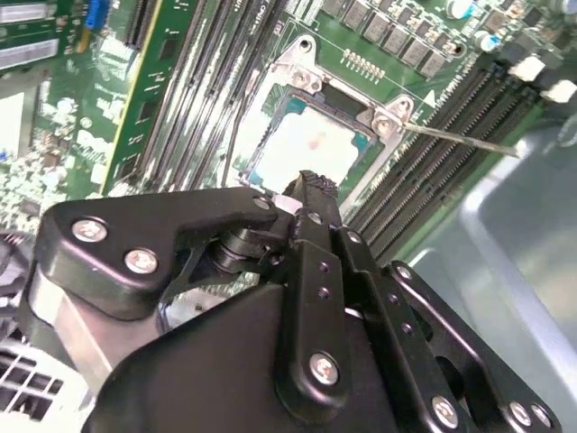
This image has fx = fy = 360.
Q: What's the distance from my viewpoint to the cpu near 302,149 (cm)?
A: 18.3 cm.
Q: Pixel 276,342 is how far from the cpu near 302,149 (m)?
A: 0.126 m.
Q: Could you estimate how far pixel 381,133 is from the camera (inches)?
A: 7.0 in.
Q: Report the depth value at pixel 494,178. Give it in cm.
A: 19.3 cm.
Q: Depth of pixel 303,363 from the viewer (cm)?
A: 6.1 cm.
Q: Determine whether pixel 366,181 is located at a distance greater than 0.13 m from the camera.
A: Yep.
